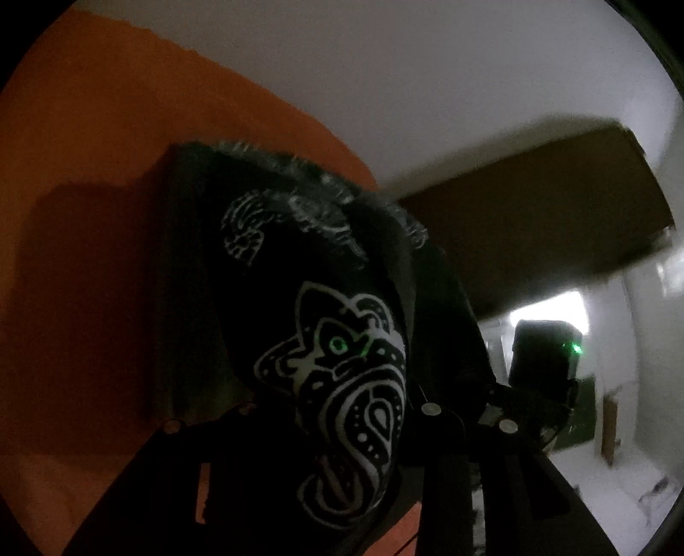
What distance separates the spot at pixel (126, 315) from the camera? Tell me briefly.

The camera is 14.8 cm from the spot at pixel (126, 315).

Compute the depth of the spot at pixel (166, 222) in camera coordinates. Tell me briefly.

It's 18.8 cm away.

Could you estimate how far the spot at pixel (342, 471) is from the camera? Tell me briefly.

Around 6.0 cm.

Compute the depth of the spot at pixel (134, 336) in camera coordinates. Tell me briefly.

About 15.0 cm from the camera.

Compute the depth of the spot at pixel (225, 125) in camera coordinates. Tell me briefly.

Its depth is about 26.0 cm.

